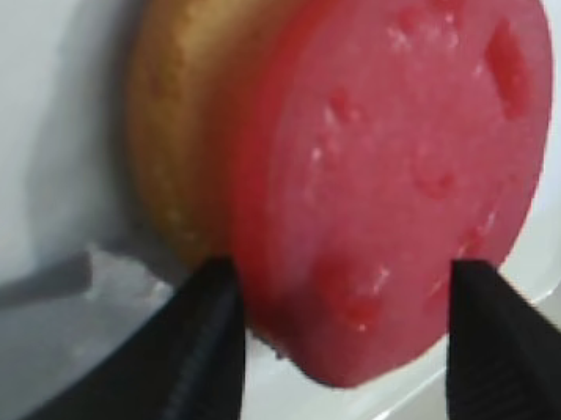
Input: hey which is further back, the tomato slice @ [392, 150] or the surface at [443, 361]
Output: It would be the surface at [443, 361].
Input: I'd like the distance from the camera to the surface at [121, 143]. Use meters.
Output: 0.128 meters.
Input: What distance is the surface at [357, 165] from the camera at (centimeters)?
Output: It's 11.9 centimeters away.
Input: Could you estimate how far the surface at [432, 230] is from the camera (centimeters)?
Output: The depth is 13.8 centimeters.
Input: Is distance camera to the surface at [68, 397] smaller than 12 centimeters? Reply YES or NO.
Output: YES
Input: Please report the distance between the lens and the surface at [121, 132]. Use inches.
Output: Around 5.0 inches.
